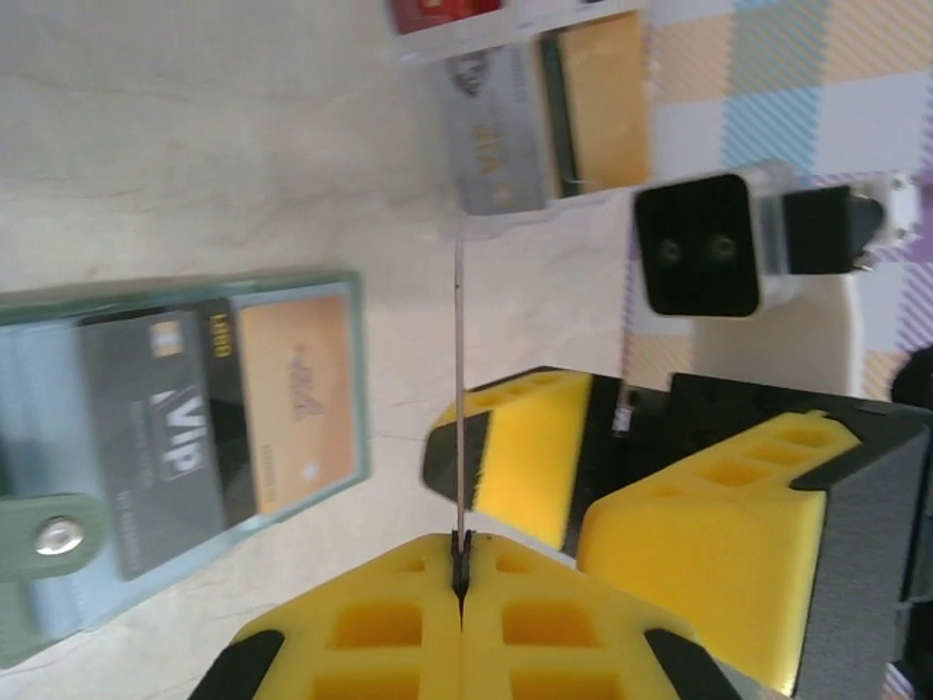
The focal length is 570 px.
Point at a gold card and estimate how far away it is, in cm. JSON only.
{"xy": [296, 341], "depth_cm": 23.7}
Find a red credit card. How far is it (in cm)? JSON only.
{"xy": [410, 22], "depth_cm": 27.6}
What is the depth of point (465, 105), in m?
0.30
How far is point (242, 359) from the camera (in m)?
0.21
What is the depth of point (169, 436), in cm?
19.1
